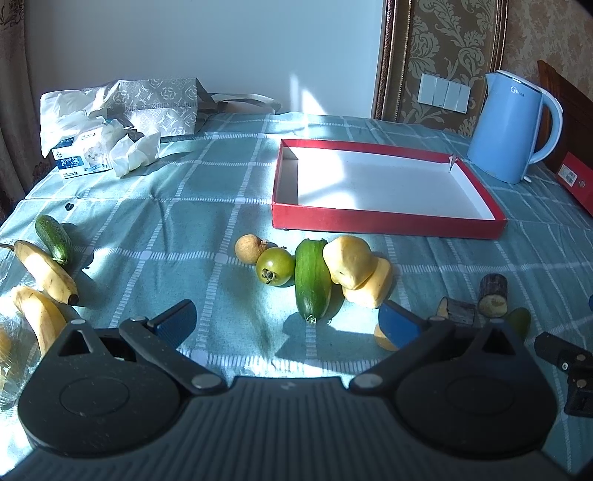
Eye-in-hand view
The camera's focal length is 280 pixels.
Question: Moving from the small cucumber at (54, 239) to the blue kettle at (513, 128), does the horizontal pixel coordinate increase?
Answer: Yes.

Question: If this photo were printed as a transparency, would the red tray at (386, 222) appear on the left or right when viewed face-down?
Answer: Left.

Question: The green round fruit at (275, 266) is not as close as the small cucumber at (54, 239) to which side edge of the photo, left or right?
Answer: Left.

